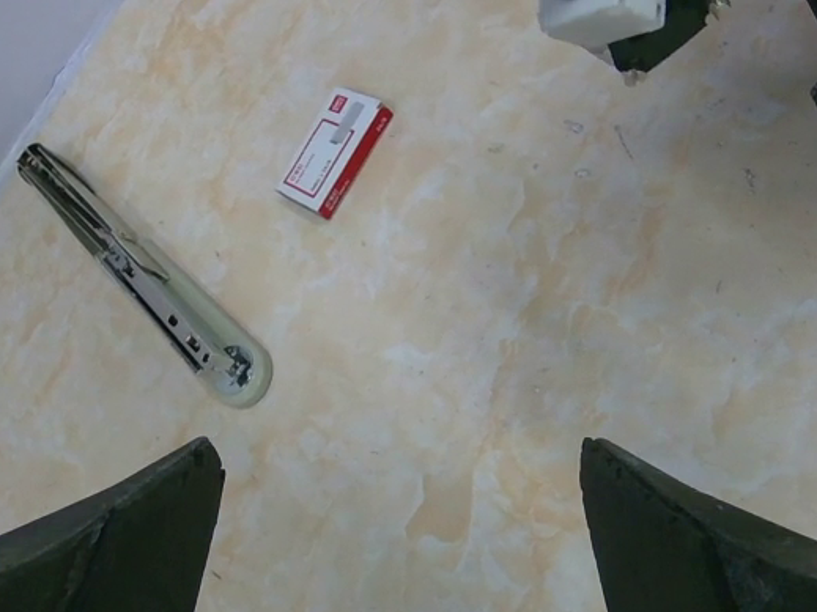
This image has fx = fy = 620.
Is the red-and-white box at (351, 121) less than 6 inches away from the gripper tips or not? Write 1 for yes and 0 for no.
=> 0
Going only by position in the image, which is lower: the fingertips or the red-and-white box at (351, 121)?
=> the fingertips
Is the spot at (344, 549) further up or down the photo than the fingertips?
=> down
